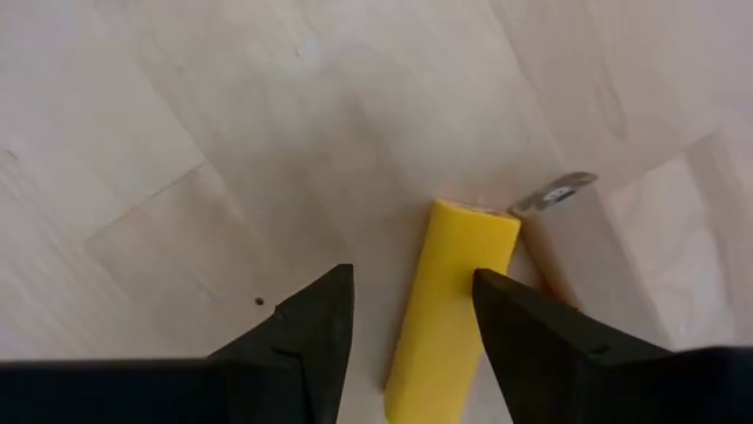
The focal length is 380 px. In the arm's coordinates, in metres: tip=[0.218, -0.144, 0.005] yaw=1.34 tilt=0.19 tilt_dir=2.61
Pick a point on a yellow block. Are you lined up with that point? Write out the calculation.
Yellow block: at (453, 293)
Where the gripper would land: (410, 268)
Offset right in the picture ≈ 0.012 m
Offset up in the picture ≈ -0.006 m
Picture right, in the arm's axes = (cos(yaw), sin(yaw)) = (cos(1.34), sin(1.34)) = (0.229, 0.973)
Picture up, in the arm's axes = (-sin(yaw), cos(yaw)) = (-0.973, 0.229)
Move = offset right · picture right + offset up · picture up = 0.012 · (0.229, 0.973) + (-0.006) · (-0.973, 0.229) = (0.009, 0.010) m
Goal = tip + move = (0.218, -0.144) + (0.009, 0.010) = (0.227, -0.134) m
Distance to move = √(0.009² + 0.010²) = 0.013 m
Lined up (within 0.02 m)? 0.013 < 0.02, so yes
